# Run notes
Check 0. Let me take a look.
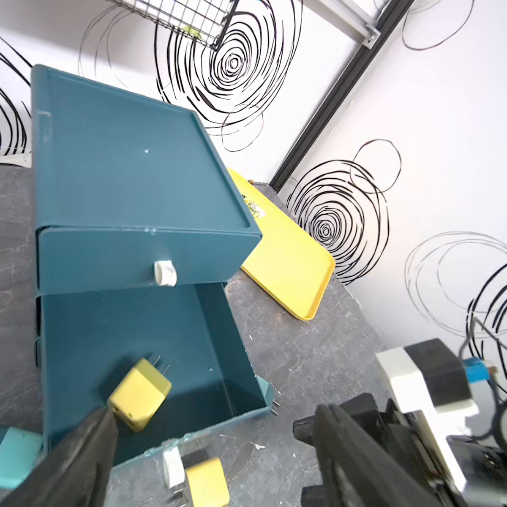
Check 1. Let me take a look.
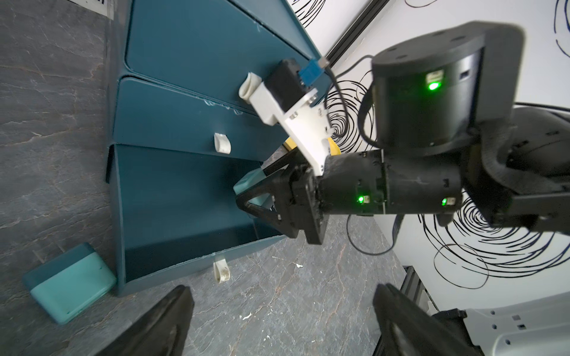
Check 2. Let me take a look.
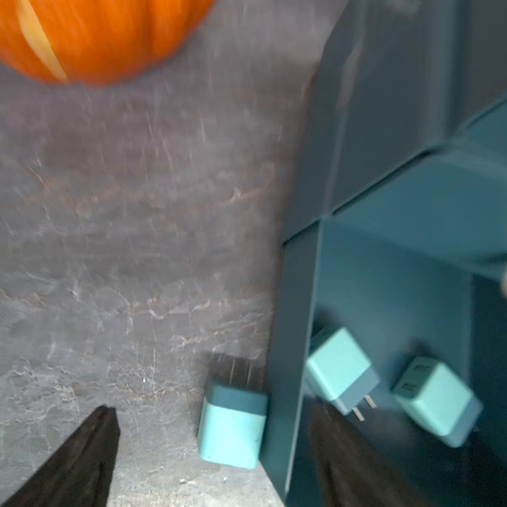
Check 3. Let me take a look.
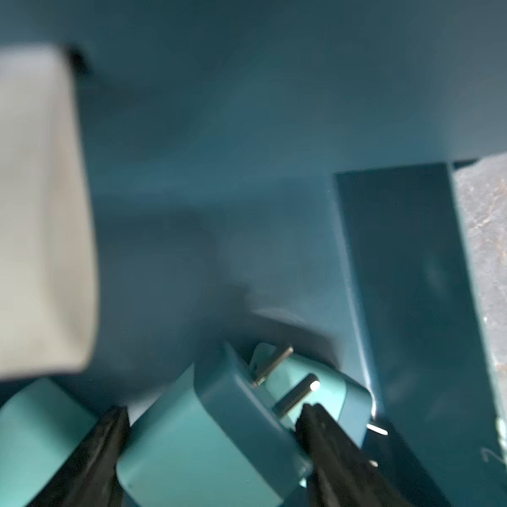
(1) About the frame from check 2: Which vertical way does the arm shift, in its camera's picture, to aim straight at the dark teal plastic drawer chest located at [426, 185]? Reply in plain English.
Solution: Up in the wrist-cam view.
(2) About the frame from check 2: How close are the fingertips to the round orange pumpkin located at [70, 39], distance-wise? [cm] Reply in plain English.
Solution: 19.9 centimeters, roughly.
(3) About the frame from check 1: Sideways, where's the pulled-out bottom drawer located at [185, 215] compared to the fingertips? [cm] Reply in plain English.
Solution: Roughly 13.1 centimeters left for the pulled-out bottom drawer located at [185, 215].
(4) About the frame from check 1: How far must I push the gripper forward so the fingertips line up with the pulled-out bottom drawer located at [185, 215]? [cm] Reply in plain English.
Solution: It's 15.7 centimeters.
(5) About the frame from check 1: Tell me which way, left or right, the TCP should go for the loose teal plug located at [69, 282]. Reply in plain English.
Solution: Looks like left.
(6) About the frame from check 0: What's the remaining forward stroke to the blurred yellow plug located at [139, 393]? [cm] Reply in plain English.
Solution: 11.5 centimeters in the pointing direction.
